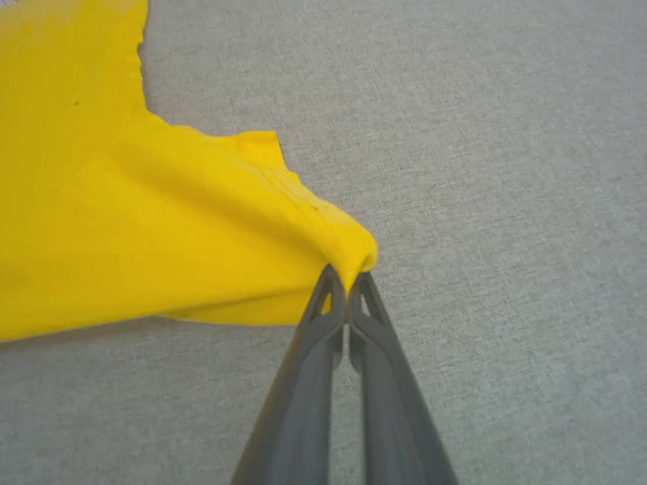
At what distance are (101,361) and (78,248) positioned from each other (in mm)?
55

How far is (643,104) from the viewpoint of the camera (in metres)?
0.196

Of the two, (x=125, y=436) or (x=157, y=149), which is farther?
(x=157, y=149)

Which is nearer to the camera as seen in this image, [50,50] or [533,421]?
[533,421]

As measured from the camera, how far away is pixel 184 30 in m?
0.240

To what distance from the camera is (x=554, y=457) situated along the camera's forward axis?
0.451 feet

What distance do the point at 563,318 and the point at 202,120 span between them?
0.719 feet

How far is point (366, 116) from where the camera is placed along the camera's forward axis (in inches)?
7.66

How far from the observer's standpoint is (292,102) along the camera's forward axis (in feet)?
0.660

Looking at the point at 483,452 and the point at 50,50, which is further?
the point at 50,50

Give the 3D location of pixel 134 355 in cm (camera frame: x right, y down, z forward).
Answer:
(-8.6, 5.2, 15.4)

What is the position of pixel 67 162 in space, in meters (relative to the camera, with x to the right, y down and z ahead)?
(-0.140, -0.044, 0.182)

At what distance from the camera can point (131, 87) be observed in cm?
20.3

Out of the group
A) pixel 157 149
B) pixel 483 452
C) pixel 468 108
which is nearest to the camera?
pixel 483 452

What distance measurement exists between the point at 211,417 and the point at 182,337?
3.7cm

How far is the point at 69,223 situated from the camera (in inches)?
6.58

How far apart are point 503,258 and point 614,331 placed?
0.060m

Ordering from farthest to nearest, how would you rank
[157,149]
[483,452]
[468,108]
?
[468,108], [157,149], [483,452]

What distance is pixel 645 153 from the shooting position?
18.2cm

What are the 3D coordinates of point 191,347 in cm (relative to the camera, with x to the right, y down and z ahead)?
(-6.0, 4.8, 15.4)

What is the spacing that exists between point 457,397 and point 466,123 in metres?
0.148

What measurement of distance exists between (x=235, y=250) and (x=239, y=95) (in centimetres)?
10.8

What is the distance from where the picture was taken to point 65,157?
0.184 meters
